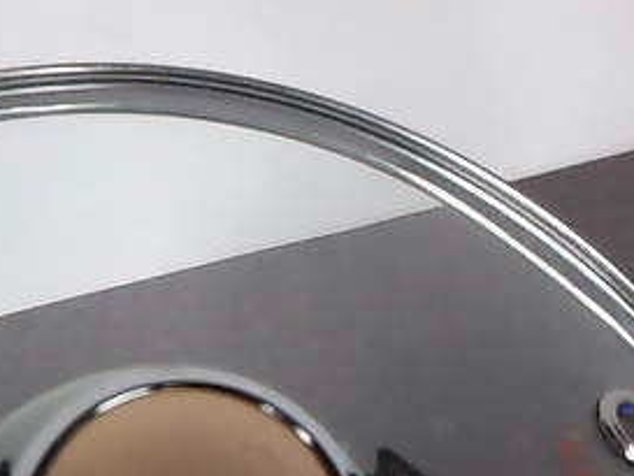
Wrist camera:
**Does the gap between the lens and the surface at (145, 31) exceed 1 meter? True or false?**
False

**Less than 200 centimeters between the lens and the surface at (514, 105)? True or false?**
True

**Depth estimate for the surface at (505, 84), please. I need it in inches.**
29.7 inches

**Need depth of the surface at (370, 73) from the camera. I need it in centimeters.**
73.1 centimeters

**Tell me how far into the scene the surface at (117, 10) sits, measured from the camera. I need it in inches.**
26.4 inches

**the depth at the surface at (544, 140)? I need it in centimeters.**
79.2 centimeters

